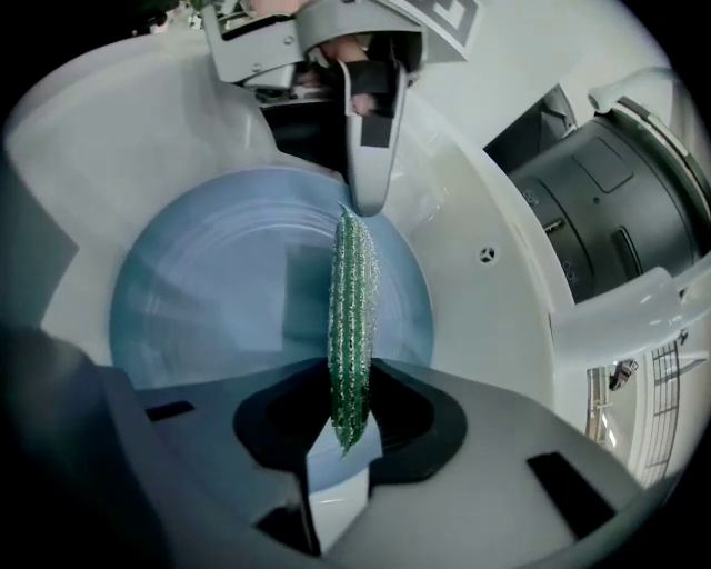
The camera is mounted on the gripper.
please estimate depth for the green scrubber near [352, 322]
0.067 metres
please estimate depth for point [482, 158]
0.248 metres
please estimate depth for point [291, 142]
0.107 metres
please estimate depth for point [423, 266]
0.206 metres
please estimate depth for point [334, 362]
0.065 metres
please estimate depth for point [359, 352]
0.065 metres
